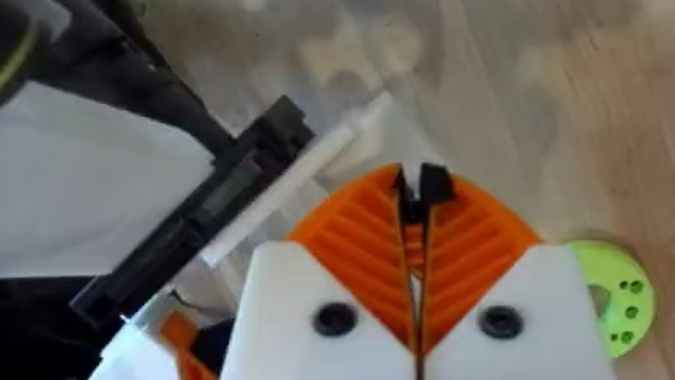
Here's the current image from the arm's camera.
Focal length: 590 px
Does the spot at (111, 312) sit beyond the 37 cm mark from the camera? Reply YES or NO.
NO
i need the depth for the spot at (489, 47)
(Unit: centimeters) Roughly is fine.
38
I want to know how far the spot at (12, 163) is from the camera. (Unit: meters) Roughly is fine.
0.16
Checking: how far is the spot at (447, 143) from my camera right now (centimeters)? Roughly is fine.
40
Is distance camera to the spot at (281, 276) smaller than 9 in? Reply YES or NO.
YES
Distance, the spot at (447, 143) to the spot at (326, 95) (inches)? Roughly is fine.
3
